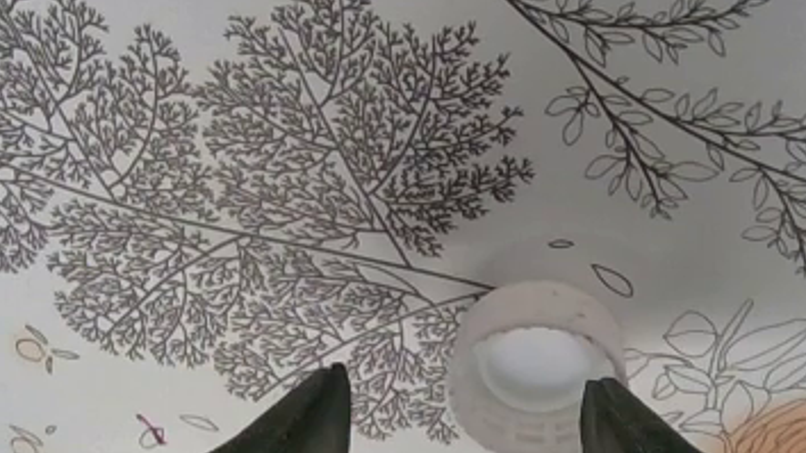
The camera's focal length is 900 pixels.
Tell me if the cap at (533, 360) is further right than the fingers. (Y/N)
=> Y
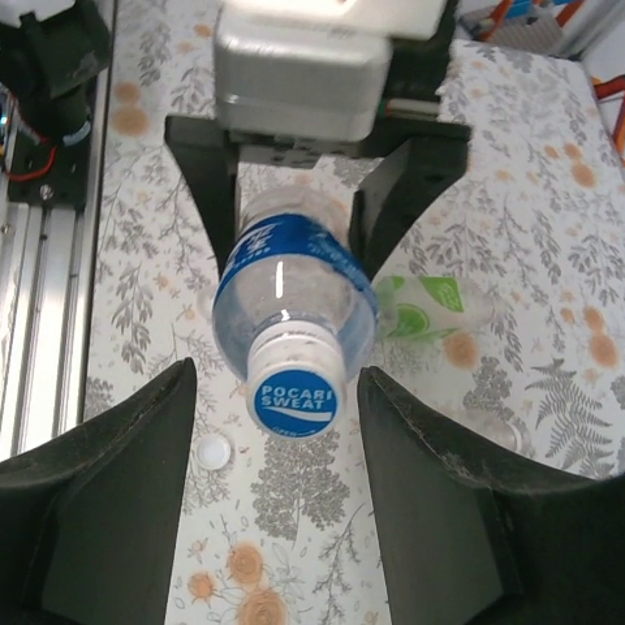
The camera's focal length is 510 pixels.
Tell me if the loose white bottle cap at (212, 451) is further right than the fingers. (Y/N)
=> N
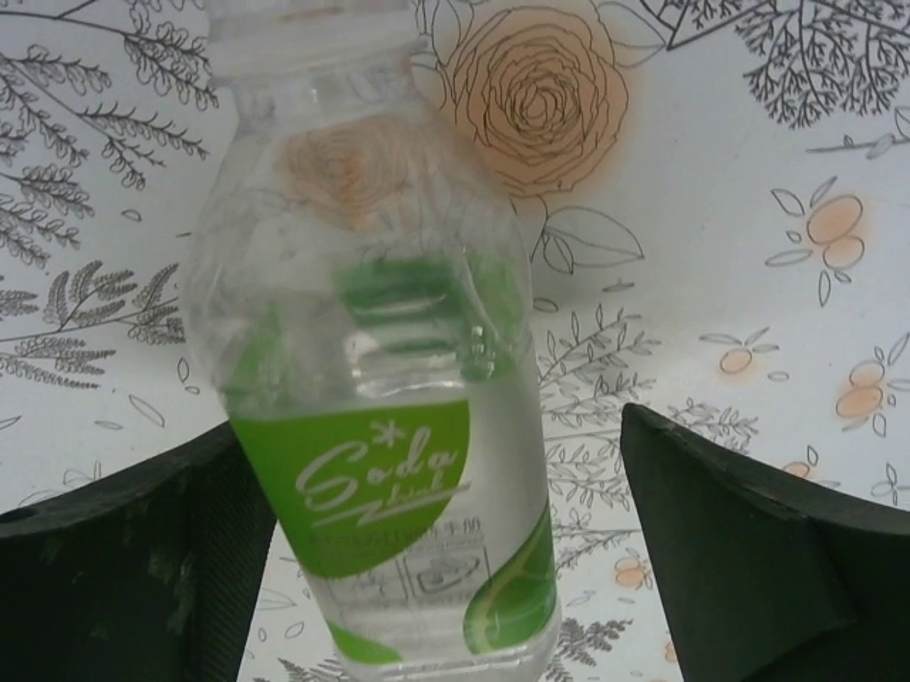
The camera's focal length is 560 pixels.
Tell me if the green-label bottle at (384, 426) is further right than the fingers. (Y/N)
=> N
